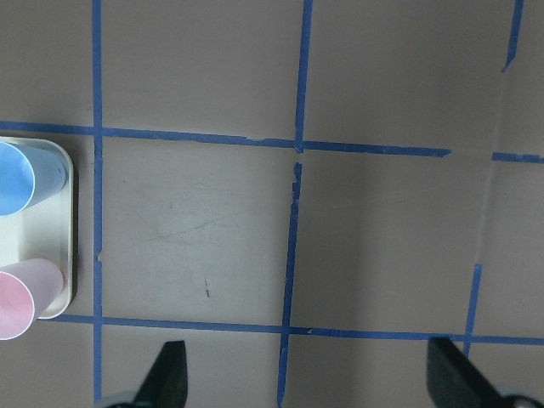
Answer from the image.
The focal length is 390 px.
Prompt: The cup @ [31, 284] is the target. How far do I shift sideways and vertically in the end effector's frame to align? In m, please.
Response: Move 0.273 m to the left and 0.055 m down.

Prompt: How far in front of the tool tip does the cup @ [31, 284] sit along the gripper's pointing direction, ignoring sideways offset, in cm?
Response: The cup @ [31, 284]: 25.1 cm.

